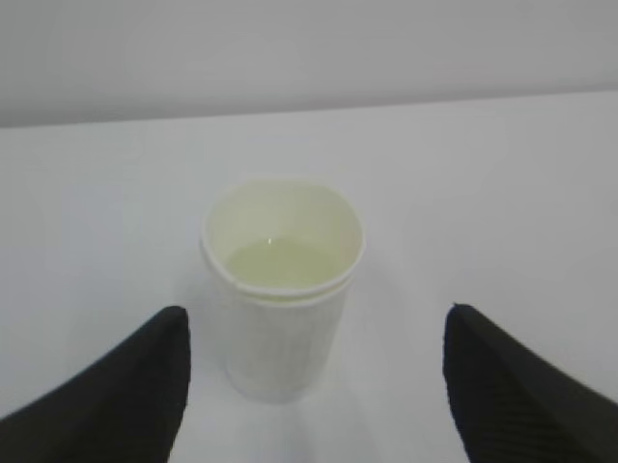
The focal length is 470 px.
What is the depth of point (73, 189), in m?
0.36
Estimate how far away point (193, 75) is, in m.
0.45
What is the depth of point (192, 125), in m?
0.45
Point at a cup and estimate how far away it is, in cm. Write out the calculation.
Location: (284, 240)
Edges: (234, 385), (302, 181)
Size in the image = sqrt((302 - 234)^2 + (385 - 181)^2) = 215 px
Physical size ≈ 10.3 cm
Distance from the camera = focal length * physical size / size in the image = 470 * 10.3 / 215 = 22.5 cm
